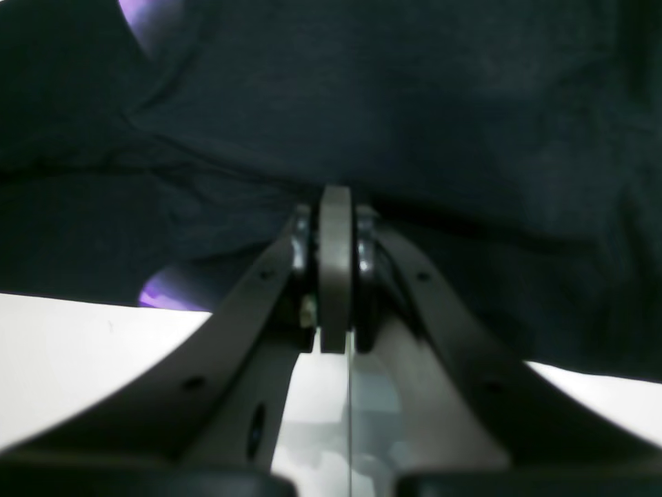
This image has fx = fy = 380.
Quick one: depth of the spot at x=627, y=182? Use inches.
The spot at x=627, y=182 sits 5.4 in from the camera.
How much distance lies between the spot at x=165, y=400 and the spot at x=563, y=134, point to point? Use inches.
The segment joining the spot at x=165, y=400 and the spot at x=563, y=134 has a length of 6.1 in.
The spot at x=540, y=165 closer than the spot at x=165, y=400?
nope
